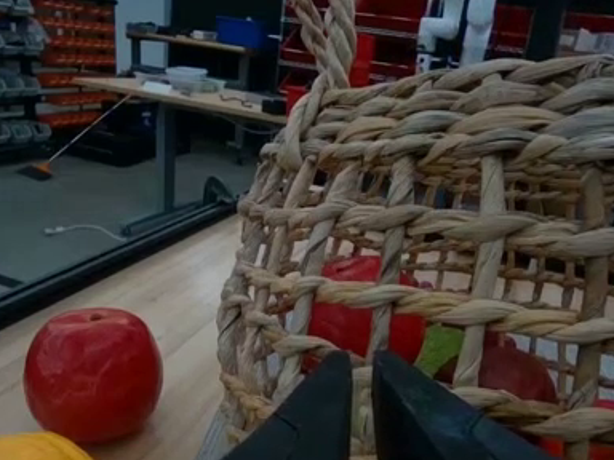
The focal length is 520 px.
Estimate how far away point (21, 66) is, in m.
4.35
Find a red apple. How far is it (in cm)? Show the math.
Position in the image: (91, 371)
Edge pixels: (24, 375), (160, 375)
Size in the image = 160 - 24 = 136 px
Real size ~ 7.8 cm
Distance = focal length * real size / size in the image = 520 * 7.8 / 136 = 29.8 cm
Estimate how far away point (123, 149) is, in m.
4.48
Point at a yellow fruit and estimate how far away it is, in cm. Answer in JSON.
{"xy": [39, 451], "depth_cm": 21.0}
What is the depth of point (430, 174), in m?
0.15
